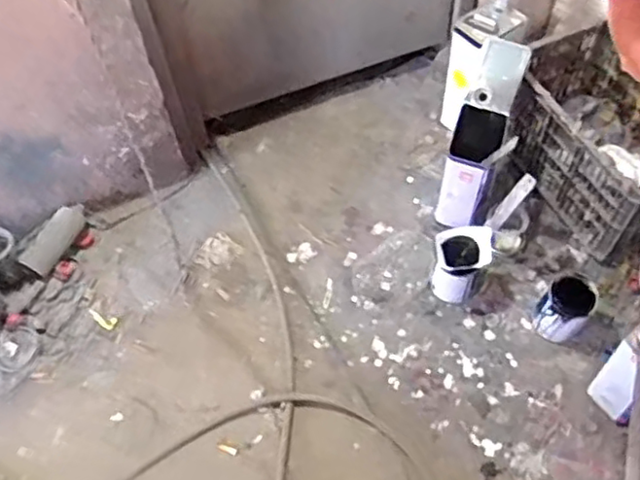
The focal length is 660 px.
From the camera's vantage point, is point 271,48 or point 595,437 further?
point 271,48

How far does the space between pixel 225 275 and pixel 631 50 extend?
1413 mm

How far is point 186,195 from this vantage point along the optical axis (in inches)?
66.91

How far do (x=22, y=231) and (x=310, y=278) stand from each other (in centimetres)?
69.6

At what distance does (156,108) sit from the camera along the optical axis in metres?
1.54

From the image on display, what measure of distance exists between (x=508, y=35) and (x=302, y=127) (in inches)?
24.86

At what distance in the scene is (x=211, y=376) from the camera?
144.6 cm

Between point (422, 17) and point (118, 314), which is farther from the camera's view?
point (422, 17)

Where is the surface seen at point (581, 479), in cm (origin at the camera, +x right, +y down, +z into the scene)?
(53.9, 49.5, 132.3)

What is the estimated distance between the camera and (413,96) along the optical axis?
201.0 cm

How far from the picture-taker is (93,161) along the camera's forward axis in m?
1.57

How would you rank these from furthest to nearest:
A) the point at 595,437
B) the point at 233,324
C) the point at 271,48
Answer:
the point at 271,48, the point at 233,324, the point at 595,437

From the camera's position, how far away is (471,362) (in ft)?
4.79

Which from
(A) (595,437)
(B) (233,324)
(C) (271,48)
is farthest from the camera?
(C) (271,48)

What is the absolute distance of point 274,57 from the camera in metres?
1.74

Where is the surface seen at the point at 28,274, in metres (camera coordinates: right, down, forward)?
(-0.672, 0.081, 1.590)

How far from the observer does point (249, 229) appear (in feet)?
5.48

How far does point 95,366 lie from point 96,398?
77mm

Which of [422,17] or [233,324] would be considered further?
[422,17]

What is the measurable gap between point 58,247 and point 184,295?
331mm

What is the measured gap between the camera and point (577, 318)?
1.37 meters

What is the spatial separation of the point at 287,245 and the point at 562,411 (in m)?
0.76

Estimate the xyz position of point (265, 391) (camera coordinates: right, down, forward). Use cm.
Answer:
(-11.6, 32.5, 142.9)
